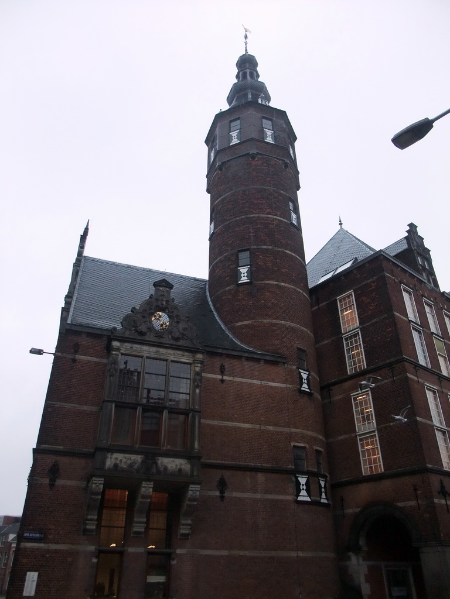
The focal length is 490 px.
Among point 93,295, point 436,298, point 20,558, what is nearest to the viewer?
point 20,558

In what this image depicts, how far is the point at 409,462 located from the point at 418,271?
10.2 metres

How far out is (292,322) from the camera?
71.6 feet

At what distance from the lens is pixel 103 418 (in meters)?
15.8

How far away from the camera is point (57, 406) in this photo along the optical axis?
16297 millimetres

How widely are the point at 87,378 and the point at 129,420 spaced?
2.22 m

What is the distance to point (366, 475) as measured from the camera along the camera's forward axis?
738 inches

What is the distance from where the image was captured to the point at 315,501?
18.3m

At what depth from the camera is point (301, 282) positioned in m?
23.6

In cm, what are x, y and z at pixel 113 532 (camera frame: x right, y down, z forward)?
(-351, 736, 1544)

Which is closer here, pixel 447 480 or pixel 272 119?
pixel 447 480

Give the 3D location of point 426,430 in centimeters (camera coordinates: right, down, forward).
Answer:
(747, 486, 1812)

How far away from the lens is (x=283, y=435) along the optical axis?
18.9 m

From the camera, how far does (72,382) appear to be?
16.9m

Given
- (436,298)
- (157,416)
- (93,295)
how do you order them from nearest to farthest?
(157,416) → (93,295) → (436,298)

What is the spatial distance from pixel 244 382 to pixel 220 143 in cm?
1493

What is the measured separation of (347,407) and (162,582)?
9.97 m

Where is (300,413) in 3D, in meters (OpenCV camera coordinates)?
(3.04, 4.62, 19.70)

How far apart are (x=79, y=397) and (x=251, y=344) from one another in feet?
25.1

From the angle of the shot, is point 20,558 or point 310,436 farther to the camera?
point 310,436

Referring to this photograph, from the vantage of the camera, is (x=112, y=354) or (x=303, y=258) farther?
(x=303, y=258)

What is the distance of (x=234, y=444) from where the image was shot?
59.0ft

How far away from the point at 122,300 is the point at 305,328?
27.2ft
